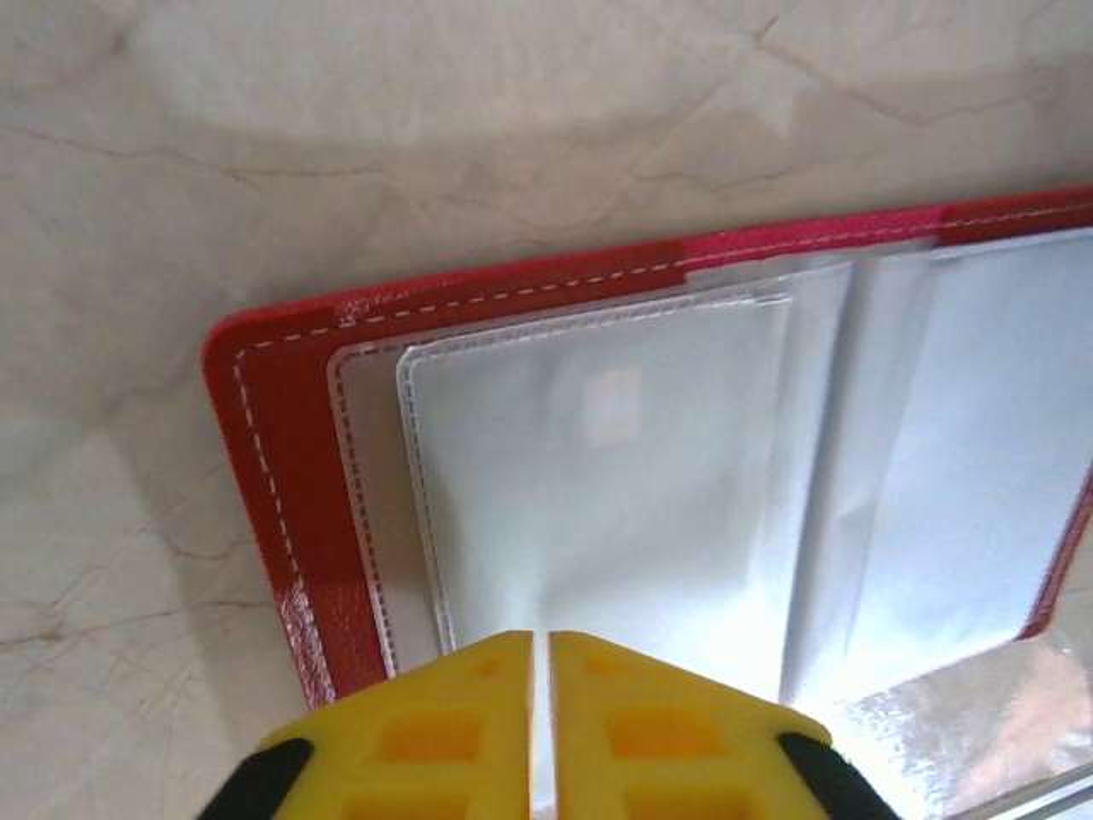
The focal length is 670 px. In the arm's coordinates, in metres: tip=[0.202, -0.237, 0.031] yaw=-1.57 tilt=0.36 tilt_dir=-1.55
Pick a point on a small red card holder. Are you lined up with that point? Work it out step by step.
Small red card holder: at (267, 354)
Going straight down, the gripper lands at: (519, 619)
Gap right in the image ≈ -0.028 m
Gap up in the image ≈ 0.045 m
Image right, in the arm's axes = (cos(yaw), sin(yaw)) = (cos(-1.57), sin(-1.57)) = (0.001, -1.000)
Image up, in the arm's axes = (-sin(yaw), cos(yaw)) = (1.000, 0.001)
Move = gap right × image right + gap up × image up = -0.028 × (0.001, -1.000) + 0.045 × (1.000, 0.001) = (0.045, 0.028) m
Target = tip + move = (0.202, -0.237) + (0.045, 0.028) = (0.247, -0.209) m
Length of the move = √(0.045² + 0.028²) = 0.053 m
Lined up (within 0.02 m)? 0.053 ≥ 0.02, so no
